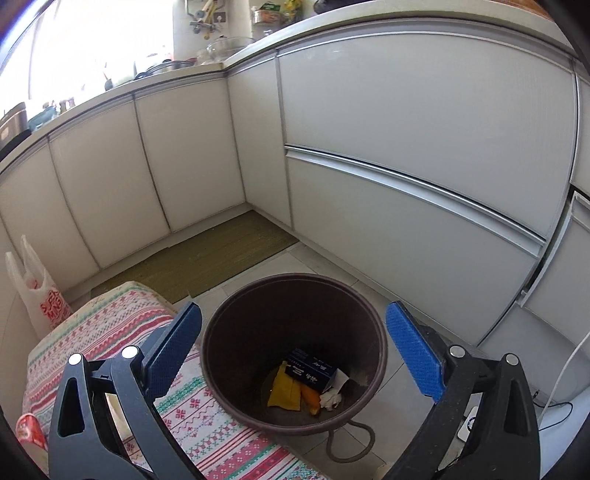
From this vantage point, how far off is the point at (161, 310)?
39.1 cm
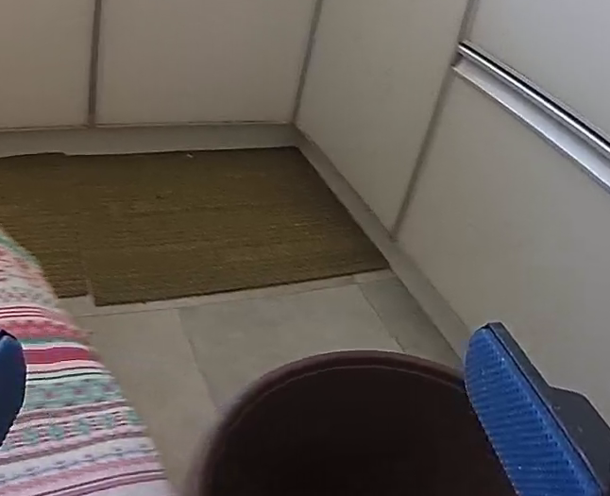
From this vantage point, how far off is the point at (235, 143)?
116.6 cm
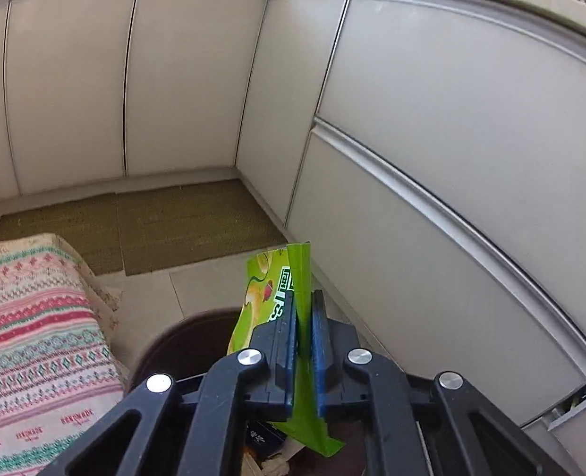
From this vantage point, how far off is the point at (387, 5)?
38.3 cm
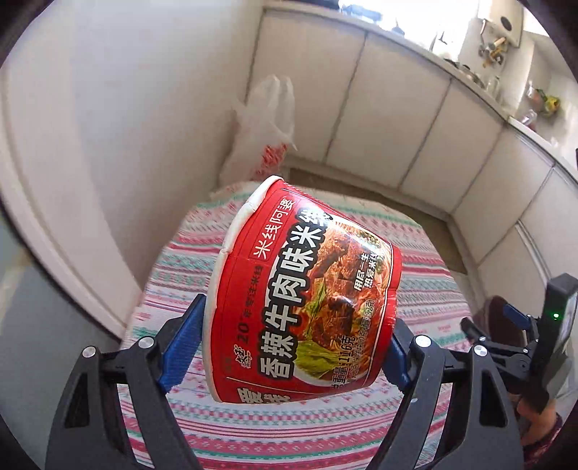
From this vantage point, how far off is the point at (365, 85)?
70.1 cm
